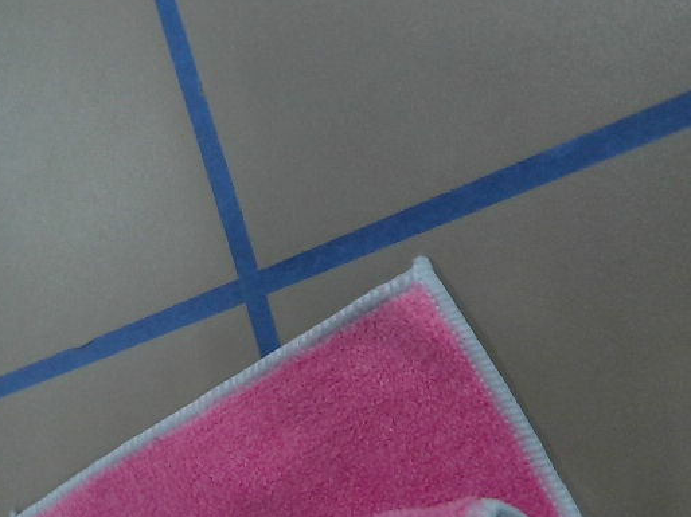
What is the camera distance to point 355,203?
0.229m

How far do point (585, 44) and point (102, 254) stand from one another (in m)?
0.215

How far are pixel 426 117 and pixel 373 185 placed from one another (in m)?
0.031

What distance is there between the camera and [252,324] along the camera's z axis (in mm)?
247

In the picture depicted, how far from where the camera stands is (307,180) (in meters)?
0.238

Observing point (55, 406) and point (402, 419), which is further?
point (55, 406)

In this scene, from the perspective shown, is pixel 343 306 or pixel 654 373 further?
pixel 343 306

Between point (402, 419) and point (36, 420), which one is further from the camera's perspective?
point (36, 420)

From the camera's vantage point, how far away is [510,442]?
200 millimetres

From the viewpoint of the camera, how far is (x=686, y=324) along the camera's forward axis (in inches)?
7.14

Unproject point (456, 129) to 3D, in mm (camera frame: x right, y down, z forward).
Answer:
(38, -45, 213)

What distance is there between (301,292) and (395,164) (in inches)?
2.37

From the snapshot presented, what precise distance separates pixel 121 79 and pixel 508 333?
200 mm

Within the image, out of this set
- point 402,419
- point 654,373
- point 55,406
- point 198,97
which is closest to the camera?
point 654,373

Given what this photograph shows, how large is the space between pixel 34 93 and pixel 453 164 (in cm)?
21.2

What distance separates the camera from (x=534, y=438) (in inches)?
7.75

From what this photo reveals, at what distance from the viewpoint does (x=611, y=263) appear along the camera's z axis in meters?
0.191

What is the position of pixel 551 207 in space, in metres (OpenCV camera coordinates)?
(0.067, -0.017, 0.199)

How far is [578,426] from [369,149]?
0.118 metres

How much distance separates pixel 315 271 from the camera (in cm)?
23.5

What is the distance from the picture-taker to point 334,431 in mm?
226

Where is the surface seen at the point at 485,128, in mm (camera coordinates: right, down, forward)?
(48, -44, 209)

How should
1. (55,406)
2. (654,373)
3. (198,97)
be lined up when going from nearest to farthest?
1. (654,373)
2. (198,97)
3. (55,406)
